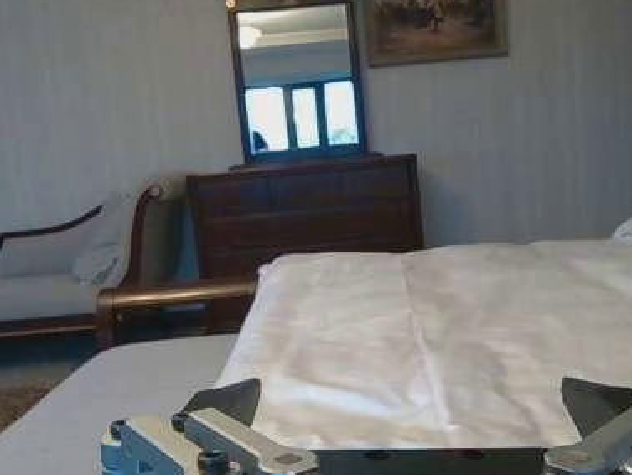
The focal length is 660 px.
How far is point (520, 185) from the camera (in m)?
3.87
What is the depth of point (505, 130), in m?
3.83
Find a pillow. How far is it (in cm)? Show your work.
Position in the image: (103, 249)
Opposite edges: (85, 284), (132, 194)
Apparent size = sqrt((132 - 85)^2 + (284 - 194)^2) = 102 px
Actual size ≈ 51.3 cm
Distance from the camera = focal length * actual size / apparent size = 660 * 51.3 / 102 = 331.9 cm
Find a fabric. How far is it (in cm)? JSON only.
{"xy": [17, 297], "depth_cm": 308.6}
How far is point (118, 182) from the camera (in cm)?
374.2
